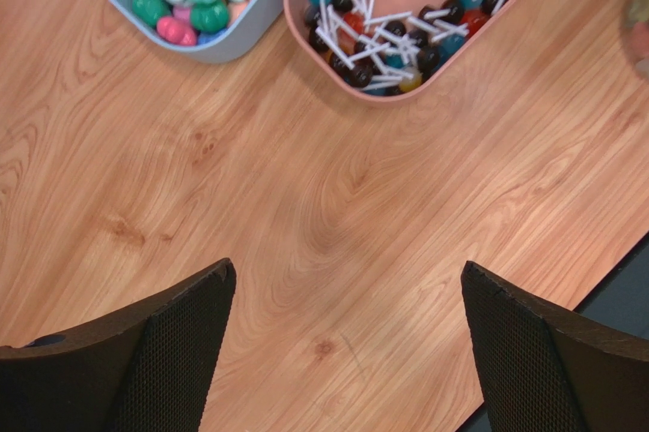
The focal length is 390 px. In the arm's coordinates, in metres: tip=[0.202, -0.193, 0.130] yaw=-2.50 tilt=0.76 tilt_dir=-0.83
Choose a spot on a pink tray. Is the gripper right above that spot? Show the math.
Pink tray: pixel (387, 101)
Where the gripper would land: (365, 225)
Gap right in the picture: about 0.014 m
Gap up in the picture: about 0.077 m
Picture right, in the arm's axes = (cos(yaw), sin(yaw)) = (cos(-2.50), sin(-2.50)) = (-0.801, -0.598)
Picture up, in the arm's axes = (-sin(yaw), cos(yaw)) = (0.598, -0.801)
Move = gap right * picture right + gap up * picture up = 0.014 * (-0.801, -0.598) + 0.077 * (0.598, -0.801) = (0.035, -0.070) m
Goal = tip + move = (0.202, -0.193) + (0.035, -0.070) = (0.237, -0.263) m
Distance to move = sqrt(0.035^2 + (-0.070)^2) = 0.078 m
Lined up (within 0.02 m)? 0.078 >= 0.02, so no
